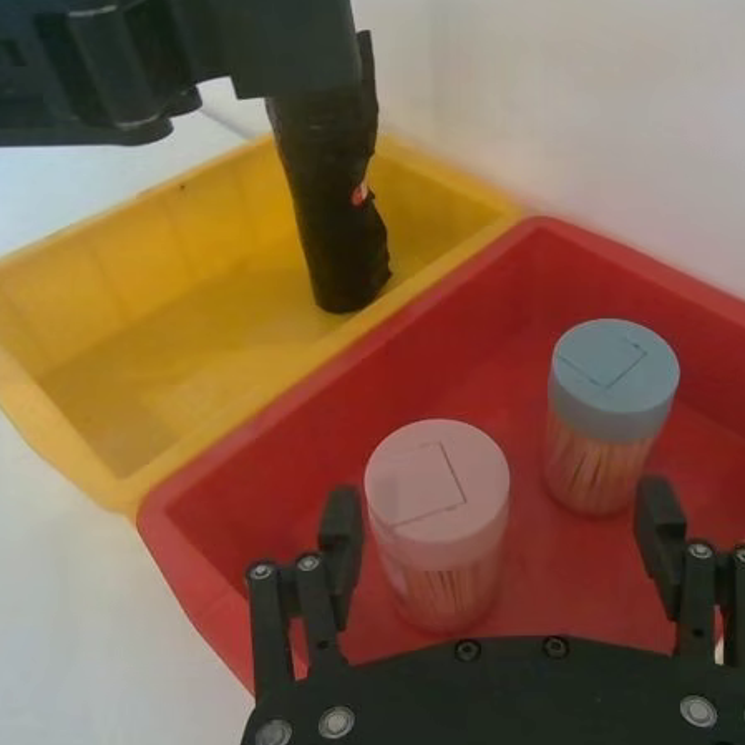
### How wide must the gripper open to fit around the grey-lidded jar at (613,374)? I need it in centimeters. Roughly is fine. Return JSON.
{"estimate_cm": 4}

